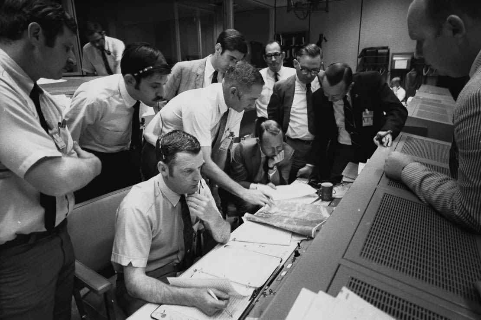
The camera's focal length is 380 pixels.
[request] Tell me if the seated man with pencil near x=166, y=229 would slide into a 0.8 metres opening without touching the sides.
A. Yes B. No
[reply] A. Yes
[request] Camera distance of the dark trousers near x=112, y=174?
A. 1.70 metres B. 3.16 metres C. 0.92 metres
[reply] A. 1.70 metres
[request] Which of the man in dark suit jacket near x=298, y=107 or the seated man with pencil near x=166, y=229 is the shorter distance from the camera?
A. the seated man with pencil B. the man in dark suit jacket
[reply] A. the seated man with pencil
